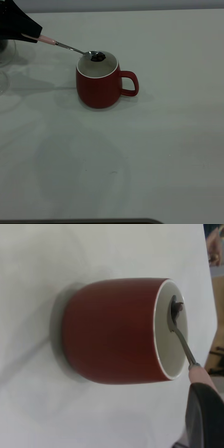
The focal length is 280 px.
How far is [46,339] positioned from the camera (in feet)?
0.791

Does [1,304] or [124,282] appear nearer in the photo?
[1,304]

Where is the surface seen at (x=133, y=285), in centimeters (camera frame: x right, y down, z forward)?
(1.7, -4.0, 22.6)

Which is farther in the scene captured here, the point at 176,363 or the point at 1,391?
the point at 176,363

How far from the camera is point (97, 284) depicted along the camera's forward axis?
247 mm

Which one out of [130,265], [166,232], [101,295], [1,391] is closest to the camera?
[1,391]

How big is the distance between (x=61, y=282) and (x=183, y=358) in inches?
5.11

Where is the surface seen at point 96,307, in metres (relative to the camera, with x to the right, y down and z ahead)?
(-0.012, -0.023, 0.227)

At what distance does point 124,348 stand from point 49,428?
0.312ft

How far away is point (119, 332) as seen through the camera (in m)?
0.214

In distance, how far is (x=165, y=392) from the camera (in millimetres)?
463

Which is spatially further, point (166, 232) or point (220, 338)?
point (220, 338)

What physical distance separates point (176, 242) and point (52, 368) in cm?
39.6

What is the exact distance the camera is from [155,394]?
16.95 inches

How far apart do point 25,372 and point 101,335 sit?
0.215 ft

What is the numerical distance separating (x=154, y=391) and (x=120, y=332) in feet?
0.774

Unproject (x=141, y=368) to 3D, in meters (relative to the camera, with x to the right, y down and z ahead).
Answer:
(0.022, 0.025, 0.215)

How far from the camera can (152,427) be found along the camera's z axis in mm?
415

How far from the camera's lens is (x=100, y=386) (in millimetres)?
307

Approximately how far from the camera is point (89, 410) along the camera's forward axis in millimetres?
288

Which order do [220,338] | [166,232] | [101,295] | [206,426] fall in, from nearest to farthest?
1. [206,426]
2. [101,295]
3. [166,232]
4. [220,338]

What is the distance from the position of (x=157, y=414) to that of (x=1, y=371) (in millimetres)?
286

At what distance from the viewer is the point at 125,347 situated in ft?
0.699
